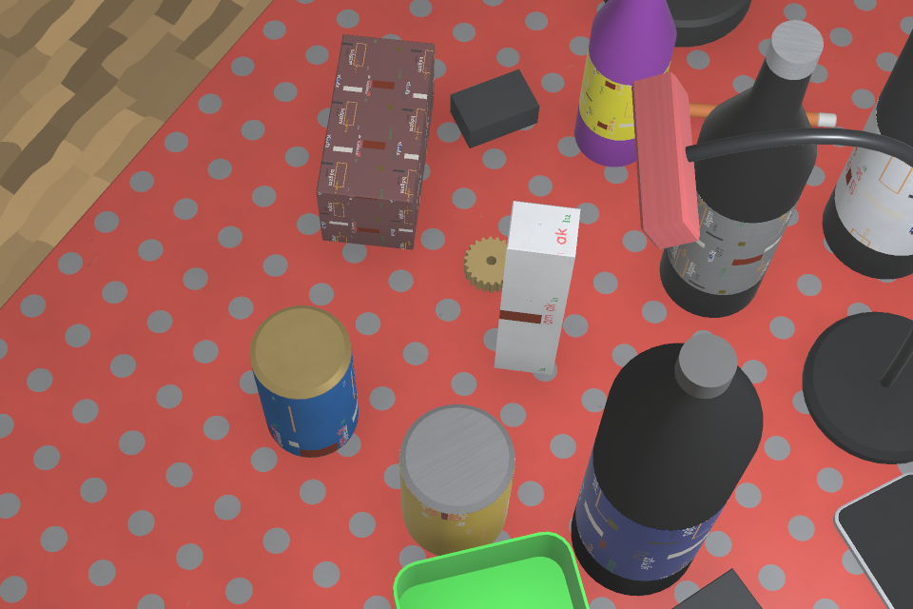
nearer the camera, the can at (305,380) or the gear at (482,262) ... the can
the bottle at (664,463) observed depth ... 0.831 meters
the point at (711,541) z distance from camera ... 1.066 meters
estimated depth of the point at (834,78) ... 1.230 meters
